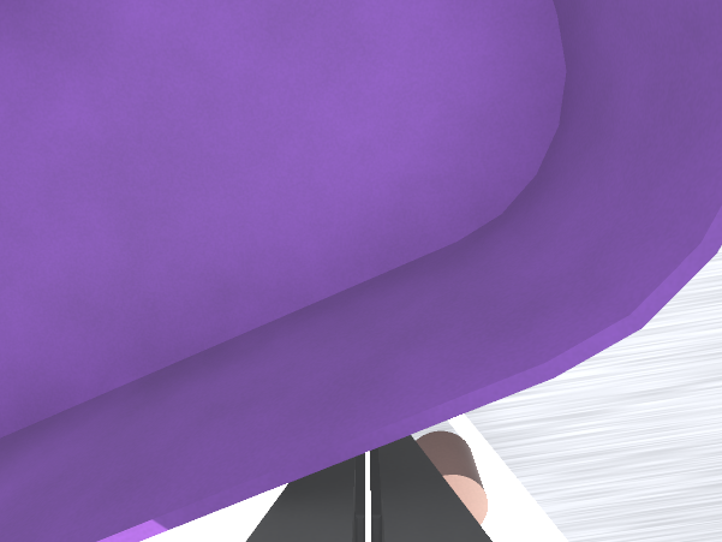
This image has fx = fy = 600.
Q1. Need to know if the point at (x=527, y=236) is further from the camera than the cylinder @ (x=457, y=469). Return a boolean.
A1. false

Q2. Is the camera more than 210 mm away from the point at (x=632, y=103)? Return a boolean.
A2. false

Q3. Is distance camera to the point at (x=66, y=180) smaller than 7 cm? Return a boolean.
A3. false

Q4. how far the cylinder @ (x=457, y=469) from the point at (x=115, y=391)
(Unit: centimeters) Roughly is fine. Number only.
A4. 10

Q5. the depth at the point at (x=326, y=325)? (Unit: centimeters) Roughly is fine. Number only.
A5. 15

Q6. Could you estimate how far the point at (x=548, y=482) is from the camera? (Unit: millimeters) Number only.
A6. 196

